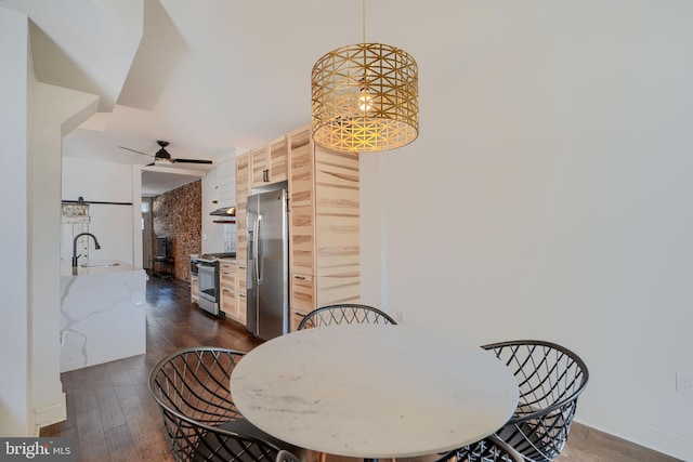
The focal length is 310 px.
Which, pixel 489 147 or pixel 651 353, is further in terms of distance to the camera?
pixel 489 147

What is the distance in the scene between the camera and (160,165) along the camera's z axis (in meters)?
4.65

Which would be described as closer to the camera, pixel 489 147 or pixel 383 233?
pixel 489 147

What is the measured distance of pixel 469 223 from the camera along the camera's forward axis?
8.15 ft

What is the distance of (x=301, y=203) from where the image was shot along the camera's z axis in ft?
10.4

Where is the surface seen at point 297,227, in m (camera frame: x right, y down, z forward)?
(-0.51, -0.03, 3.23)

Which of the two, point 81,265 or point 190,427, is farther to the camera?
point 81,265

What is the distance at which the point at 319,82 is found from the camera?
141 cm

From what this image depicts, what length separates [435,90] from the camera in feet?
8.82

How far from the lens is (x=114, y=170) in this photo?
536 cm

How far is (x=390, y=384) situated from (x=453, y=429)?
26 cm

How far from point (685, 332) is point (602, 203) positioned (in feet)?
2.61

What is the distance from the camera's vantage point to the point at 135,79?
8.44 ft

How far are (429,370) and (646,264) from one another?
1584mm

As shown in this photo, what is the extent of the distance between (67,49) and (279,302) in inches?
99.6

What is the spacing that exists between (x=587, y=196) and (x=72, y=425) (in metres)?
3.60

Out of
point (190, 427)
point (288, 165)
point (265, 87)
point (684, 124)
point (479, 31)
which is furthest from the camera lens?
point (288, 165)

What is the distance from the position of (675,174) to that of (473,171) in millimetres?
1109

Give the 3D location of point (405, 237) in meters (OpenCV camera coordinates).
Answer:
(0.56, 0.06, 2.94)

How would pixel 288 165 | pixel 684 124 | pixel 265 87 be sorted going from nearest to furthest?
pixel 684 124
pixel 265 87
pixel 288 165

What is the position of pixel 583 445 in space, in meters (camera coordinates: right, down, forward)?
(1.37, 1.24, 1.80)

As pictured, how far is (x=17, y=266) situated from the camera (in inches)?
57.7

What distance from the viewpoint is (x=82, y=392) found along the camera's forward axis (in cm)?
238
